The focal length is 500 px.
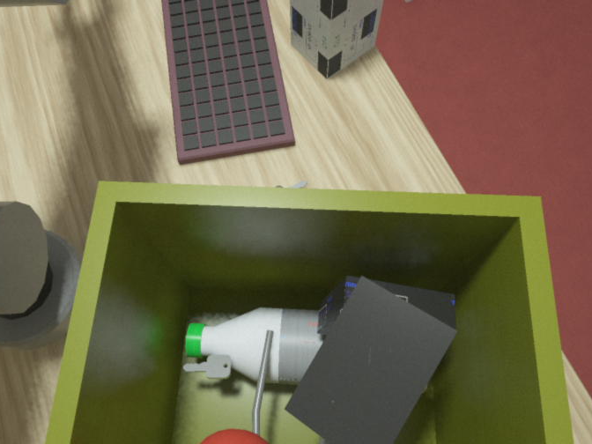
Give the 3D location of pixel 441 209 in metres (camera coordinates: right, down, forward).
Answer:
(0.083, -0.007, 0.291)

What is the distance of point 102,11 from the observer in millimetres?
631

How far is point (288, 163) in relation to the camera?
1.804 ft

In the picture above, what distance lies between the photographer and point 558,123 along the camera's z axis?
4.768ft

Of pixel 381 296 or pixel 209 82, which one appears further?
pixel 209 82

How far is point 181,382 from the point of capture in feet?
1.529

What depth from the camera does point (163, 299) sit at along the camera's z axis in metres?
0.403

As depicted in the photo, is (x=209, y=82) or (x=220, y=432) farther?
(x=209, y=82)

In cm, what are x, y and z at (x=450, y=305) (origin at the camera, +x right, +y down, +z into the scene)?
(10.7, 5.8, 35.4)

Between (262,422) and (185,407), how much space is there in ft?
0.236

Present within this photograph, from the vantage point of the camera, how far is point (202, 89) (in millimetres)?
570

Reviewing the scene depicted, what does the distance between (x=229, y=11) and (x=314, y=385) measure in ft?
1.565

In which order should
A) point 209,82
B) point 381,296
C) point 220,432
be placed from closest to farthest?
point 381,296 → point 220,432 → point 209,82

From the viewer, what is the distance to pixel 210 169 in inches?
21.60

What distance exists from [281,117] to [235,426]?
0.318 m

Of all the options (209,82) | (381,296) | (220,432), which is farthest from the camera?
(209,82)

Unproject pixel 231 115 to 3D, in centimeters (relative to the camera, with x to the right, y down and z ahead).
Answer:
(-7.3, -11.8, 55.6)

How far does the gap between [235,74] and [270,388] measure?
34.4 centimetres

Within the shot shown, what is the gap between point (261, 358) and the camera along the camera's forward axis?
414 millimetres

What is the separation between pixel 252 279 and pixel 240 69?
0.261 m

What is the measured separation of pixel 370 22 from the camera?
0.554m

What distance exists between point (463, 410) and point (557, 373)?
130mm
